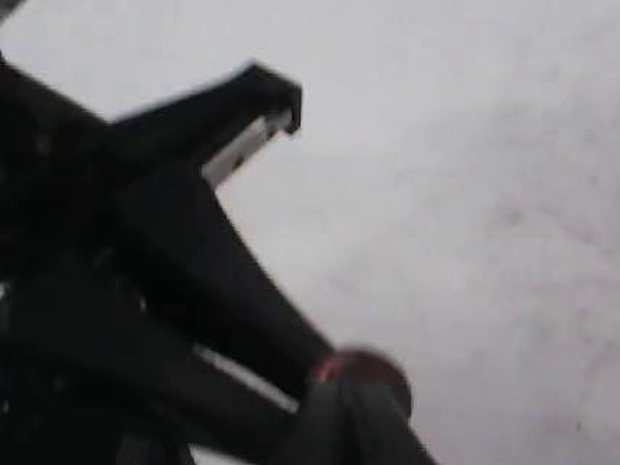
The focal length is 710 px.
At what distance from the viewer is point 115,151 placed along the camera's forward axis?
174 mm

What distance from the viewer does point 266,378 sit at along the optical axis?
0.566 ft

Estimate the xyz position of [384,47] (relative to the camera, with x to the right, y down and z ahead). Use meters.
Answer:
(0.047, -0.119, 0.454)

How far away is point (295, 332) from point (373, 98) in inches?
12.21

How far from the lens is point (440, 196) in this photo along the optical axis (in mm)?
401

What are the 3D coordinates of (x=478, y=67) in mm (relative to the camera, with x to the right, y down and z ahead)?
(100, -98, 418)

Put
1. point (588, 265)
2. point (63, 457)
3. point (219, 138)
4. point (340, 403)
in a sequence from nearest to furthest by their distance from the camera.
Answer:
1. point (340, 403)
2. point (219, 138)
3. point (588, 265)
4. point (63, 457)

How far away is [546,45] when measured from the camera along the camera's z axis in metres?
0.402

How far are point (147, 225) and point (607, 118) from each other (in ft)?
0.961

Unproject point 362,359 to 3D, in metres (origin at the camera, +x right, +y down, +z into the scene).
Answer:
(0.010, 0.025, 0.139)

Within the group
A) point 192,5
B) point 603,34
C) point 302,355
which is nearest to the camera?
point 302,355

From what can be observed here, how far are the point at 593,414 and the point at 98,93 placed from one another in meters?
0.427

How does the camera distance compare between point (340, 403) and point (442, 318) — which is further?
point (442, 318)

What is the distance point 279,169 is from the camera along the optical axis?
461 millimetres

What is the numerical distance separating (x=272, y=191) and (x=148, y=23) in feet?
0.656

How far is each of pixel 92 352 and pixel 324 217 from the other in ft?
0.965

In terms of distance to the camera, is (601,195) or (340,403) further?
(601,195)

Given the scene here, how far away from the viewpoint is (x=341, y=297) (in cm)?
41.0

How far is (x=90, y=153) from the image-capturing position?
16.8 cm

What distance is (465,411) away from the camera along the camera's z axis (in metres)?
0.356

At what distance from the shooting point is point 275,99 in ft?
0.686

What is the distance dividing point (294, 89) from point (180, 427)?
0.105 meters

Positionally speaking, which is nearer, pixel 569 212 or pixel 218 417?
pixel 218 417
